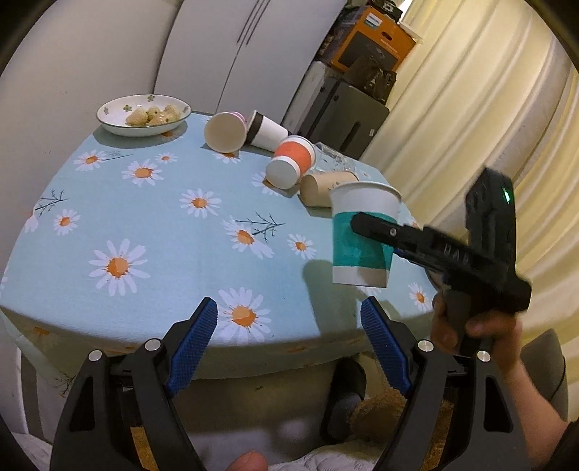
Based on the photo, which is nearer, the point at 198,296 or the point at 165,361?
the point at 165,361

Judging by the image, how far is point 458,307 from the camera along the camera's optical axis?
0.482 feet

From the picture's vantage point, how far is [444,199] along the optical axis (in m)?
0.859

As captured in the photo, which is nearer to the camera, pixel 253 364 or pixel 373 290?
pixel 253 364

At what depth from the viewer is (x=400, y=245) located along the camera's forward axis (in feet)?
0.505

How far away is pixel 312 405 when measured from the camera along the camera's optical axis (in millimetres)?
521

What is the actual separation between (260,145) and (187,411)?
63.4 centimetres

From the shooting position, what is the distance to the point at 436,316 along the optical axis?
6.58 inches

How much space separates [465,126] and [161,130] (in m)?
1.201

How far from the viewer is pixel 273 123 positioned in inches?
15.66

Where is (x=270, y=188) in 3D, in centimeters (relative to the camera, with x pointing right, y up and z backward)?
(-3.2, 8.6, -35.2)

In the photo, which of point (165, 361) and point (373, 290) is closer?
point (165, 361)

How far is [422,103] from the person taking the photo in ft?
3.026

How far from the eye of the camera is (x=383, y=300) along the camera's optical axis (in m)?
0.295

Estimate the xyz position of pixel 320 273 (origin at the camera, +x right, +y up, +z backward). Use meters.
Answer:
(0.038, -0.039, -0.278)

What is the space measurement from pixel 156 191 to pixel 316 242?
0.753 ft

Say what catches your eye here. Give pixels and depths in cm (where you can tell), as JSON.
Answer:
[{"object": "clear glass", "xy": [334, 159]}, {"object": "daisy tablecloth", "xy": [163, 232], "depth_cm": 21.6}]

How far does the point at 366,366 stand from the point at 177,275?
2.518 ft
